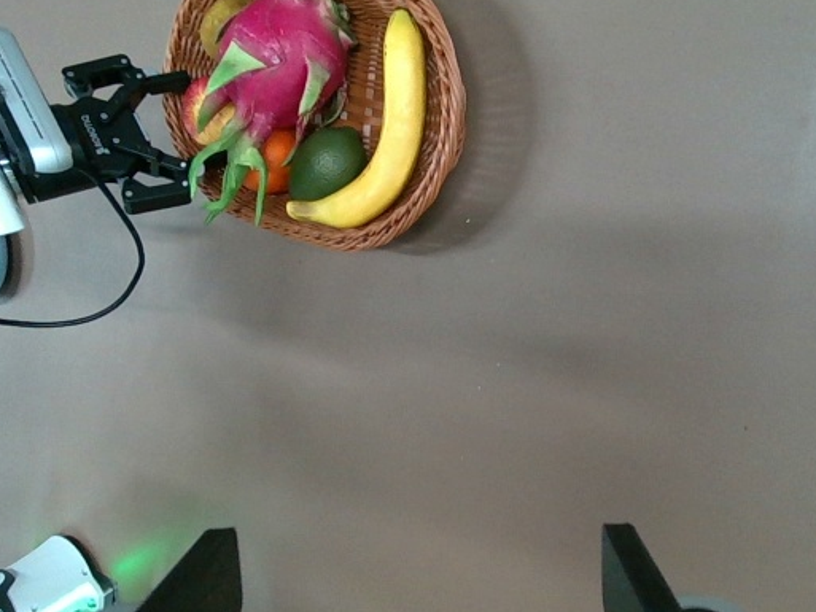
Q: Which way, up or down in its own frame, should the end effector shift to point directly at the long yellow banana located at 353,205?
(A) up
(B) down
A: A
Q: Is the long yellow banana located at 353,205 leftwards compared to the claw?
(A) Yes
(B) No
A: A
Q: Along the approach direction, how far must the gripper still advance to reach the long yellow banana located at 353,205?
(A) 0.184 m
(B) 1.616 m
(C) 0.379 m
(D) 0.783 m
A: C
